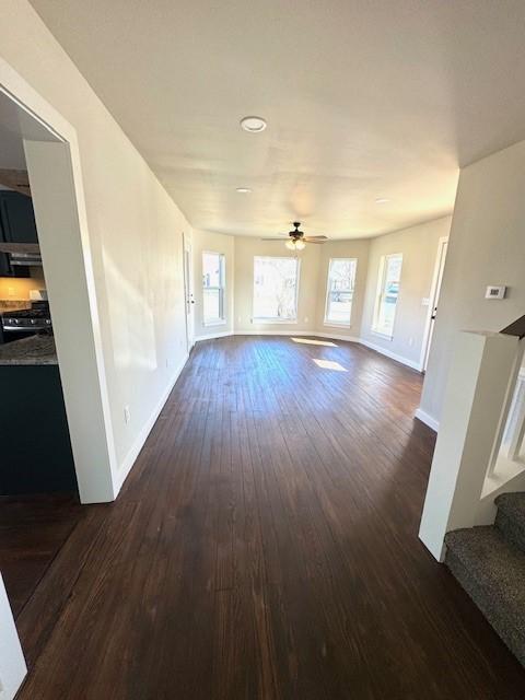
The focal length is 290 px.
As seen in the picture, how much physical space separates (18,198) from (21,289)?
1.18m

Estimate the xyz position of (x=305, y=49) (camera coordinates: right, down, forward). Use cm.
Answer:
(19, -135, 130)

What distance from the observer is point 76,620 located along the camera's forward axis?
122cm

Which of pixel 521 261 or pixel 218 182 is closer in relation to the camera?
pixel 521 261

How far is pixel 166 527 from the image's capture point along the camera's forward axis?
170 centimetres

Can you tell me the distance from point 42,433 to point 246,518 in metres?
1.39

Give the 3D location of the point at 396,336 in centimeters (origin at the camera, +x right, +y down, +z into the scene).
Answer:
(264, -27, 568)

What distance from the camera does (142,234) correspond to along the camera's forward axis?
2561 mm

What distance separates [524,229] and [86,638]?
3.46m

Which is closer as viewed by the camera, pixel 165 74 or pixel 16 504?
pixel 165 74

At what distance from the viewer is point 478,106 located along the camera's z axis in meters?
1.66

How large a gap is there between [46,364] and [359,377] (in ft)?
13.2

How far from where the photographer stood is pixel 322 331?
25.5 ft

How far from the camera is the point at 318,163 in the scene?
2516mm

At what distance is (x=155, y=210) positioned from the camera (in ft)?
9.84

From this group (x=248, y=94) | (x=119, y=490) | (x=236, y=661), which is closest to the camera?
(x=236, y=661)

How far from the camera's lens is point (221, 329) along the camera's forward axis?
281 inches

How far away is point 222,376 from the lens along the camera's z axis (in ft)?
14.1

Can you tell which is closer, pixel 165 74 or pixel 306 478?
pixel 165 74

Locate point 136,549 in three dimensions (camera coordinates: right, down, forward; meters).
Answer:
(-0.68, 1.08, 1.55)

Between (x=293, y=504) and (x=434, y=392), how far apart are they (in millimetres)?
1997

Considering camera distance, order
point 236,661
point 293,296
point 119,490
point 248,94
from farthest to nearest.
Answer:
point 293,296 > point 119,490 > point 248,94 > point 236,661

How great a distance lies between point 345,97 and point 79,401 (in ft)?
7.57
